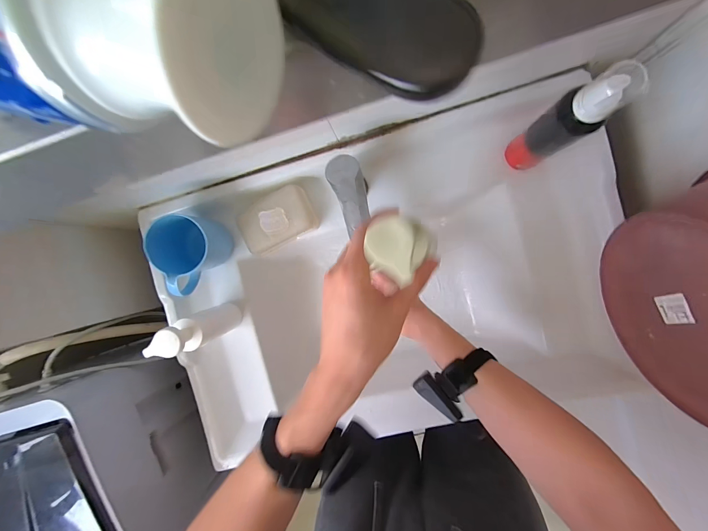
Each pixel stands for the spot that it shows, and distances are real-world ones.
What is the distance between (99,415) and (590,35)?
81.4 centimetres

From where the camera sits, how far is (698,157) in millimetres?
388

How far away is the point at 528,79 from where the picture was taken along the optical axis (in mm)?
431

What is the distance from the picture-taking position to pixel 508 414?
0.362 meters

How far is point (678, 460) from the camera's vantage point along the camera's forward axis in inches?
23.24

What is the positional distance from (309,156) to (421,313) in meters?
0.288

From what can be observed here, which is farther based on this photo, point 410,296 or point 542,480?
point 542,480

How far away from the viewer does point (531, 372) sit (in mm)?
543

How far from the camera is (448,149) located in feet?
1.586

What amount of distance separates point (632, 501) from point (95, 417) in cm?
62.3

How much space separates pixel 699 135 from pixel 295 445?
0.567 meters

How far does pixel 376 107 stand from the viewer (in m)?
0.445

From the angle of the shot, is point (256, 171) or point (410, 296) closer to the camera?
point (410, 296)

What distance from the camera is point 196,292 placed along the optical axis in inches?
21.15

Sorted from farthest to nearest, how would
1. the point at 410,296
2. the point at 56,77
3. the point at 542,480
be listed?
the point at 542,480, the point at 410,296, the point at 56,77

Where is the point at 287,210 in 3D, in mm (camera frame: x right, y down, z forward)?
(-104, -85, 493)

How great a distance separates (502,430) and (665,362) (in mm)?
214

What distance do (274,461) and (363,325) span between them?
0.140 m

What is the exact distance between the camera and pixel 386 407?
52.1 centimetres

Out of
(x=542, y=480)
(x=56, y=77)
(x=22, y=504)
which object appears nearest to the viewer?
(x=56, y=77)

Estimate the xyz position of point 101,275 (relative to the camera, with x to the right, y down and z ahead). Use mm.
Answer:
(-419, 17, 524)

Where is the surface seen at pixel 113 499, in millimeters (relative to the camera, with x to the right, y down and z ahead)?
(-336, 326, 440)

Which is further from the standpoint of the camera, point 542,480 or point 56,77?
point 542,480
